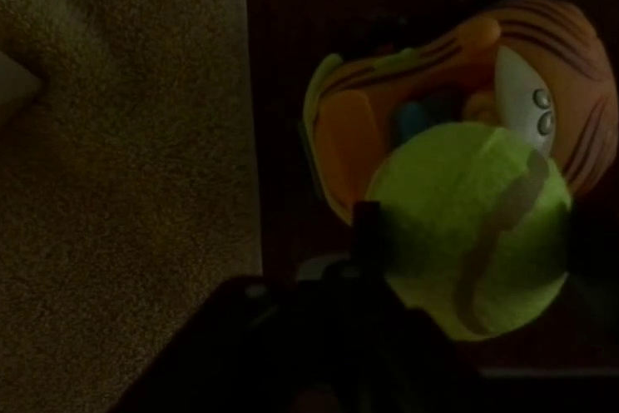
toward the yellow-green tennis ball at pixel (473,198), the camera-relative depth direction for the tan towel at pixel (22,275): closer
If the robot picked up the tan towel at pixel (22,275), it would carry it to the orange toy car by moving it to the right in the frame.
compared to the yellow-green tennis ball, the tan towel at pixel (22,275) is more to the left in this shot.
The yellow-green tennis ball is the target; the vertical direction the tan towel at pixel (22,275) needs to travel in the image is up.
